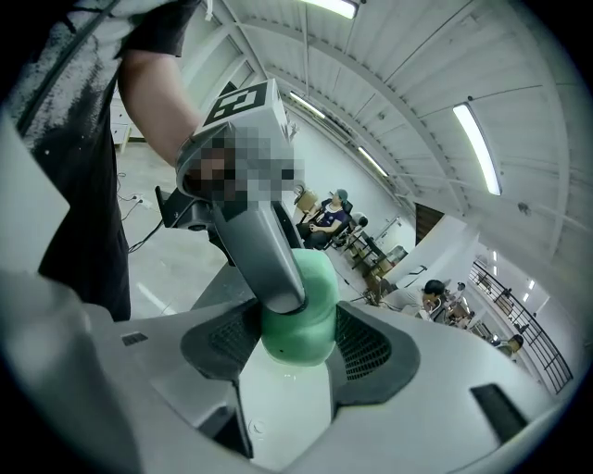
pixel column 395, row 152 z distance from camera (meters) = 2.7
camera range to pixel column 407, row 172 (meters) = 3.0
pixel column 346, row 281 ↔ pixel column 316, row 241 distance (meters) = 1.3
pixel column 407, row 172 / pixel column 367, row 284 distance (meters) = 3.1
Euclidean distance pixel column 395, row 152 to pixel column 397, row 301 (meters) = 3.3
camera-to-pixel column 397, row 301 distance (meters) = 1.5
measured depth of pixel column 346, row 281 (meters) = 2.6
